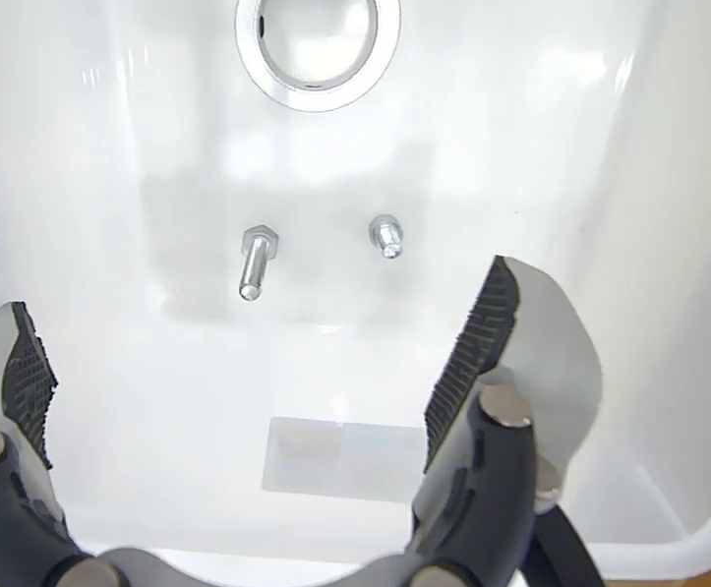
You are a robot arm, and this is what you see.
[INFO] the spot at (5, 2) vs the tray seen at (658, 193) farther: tray seen at (658, 193)
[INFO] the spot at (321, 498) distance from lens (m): 0.142
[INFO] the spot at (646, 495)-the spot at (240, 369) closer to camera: spot at (646, 495)
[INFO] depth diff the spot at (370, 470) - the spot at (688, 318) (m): -0.063
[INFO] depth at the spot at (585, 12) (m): 0.156
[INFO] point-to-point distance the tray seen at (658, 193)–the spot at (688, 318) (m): 0.060
